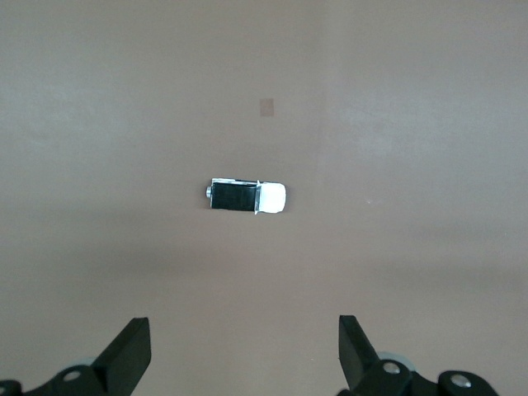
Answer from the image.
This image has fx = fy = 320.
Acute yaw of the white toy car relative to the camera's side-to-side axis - 4 degrees
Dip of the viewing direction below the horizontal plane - 83 degrees
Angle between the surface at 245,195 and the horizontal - 5 degrees
